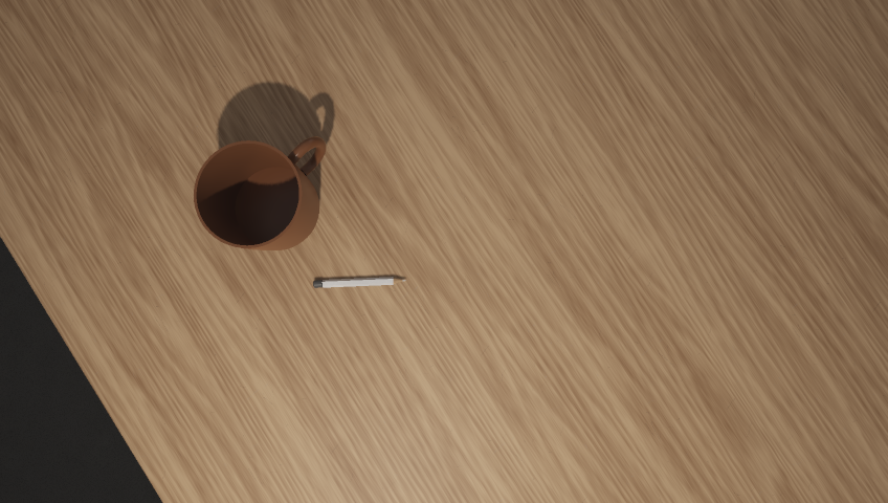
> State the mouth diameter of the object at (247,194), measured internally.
4 in
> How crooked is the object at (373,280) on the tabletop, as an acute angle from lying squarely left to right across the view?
2°
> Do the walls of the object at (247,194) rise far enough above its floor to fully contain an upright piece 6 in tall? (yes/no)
no
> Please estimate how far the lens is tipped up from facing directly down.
3°
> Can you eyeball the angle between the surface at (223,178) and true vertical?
2°
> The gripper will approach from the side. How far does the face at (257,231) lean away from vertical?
90°
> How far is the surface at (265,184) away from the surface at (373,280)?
6 in
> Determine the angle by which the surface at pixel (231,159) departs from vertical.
1°
